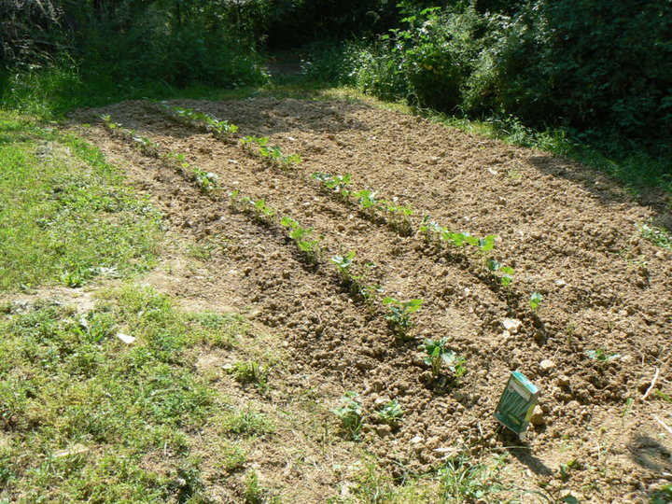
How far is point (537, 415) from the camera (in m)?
3.150
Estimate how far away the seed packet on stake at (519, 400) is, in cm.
291.4
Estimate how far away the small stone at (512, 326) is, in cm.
381.2
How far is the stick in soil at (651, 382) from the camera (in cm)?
336.5
